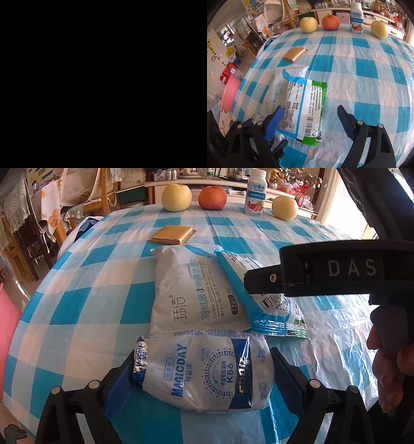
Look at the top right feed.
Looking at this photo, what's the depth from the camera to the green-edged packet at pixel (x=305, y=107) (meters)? The depth is 0.115m.
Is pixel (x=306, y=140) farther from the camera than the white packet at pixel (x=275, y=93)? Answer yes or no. no
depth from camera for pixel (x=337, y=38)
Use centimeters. I'd say 22.9cm.
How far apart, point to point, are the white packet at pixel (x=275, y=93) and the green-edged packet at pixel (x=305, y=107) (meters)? It's about 0.077m.
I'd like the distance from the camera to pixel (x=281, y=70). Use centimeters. About 17.5cm from the camera.
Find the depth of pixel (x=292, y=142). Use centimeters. About 11.6cm.
